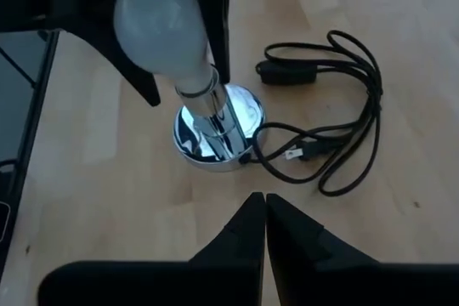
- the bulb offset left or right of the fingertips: left: 5.7 cm
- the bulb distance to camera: 16.4 cm
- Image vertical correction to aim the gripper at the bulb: up
